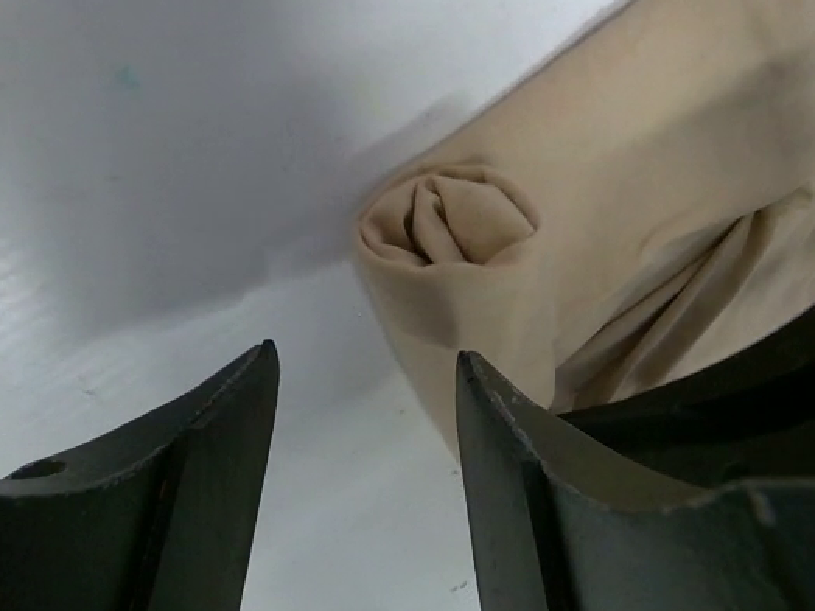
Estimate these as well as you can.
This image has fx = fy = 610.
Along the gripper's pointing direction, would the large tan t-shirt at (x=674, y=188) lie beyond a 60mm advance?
yes
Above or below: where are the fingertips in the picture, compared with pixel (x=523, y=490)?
In the picture, the fingertips are above pixel (x=523, y=490).
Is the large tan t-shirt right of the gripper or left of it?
For the large tan t-shirt, it's right.
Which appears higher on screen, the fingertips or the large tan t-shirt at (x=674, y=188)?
In the photo, the large tan t-shirt at (x=674, y=188) appears higher than the fingertips.
